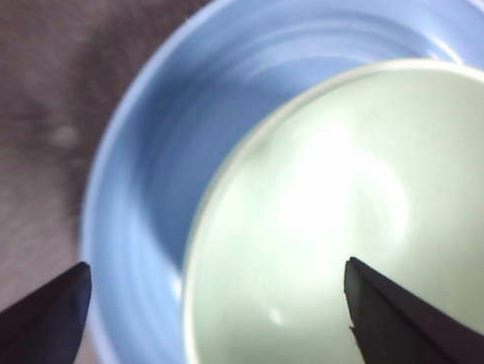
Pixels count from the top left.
Estimate the sideways and vertical offset of the blue plate at (313, 19) from the gripper's line of sight. (in centimeters) A rough figure will do. Leave out the unit. Use signs: + is right and up.
3, 6

find the forward offset of the blue plate at (313, 19) from the fingertips along the gripper's pointing direction
(in centimeters) A rough figure will do. Leave out the unit.
7

